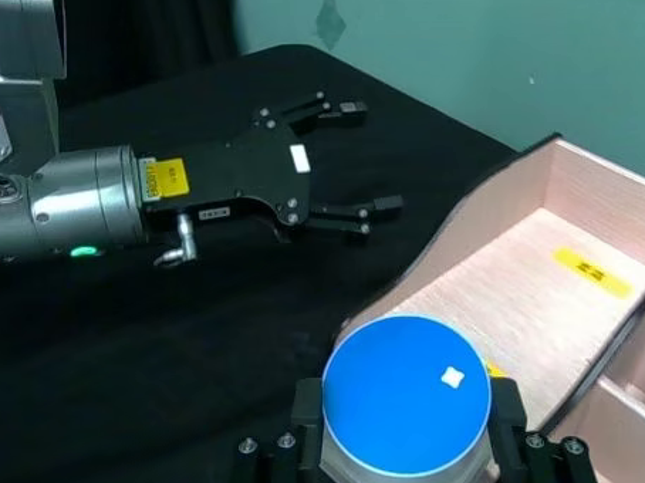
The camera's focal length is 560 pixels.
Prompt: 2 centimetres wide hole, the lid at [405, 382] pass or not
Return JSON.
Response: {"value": false}

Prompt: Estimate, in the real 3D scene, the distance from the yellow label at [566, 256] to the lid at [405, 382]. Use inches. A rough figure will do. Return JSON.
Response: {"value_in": 9}

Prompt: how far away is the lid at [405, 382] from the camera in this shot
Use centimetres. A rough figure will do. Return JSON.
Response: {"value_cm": 16}

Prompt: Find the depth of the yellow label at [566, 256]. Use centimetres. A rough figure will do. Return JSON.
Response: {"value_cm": 35}

